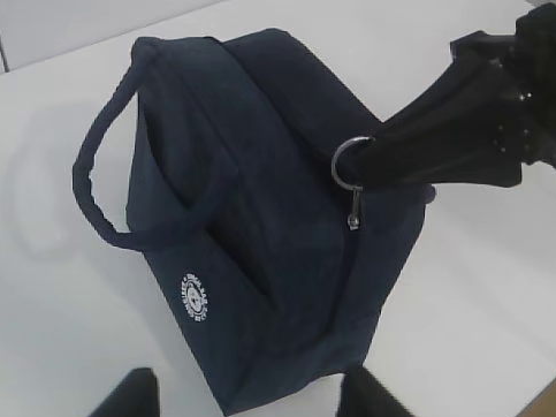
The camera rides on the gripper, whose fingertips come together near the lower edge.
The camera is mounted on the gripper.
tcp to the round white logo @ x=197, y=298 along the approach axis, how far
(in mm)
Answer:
250 millimeters
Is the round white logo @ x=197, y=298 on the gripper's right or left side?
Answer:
Left
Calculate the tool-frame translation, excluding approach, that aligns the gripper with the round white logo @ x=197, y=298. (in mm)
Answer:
Left 32 millimeters and down 92 millimeters
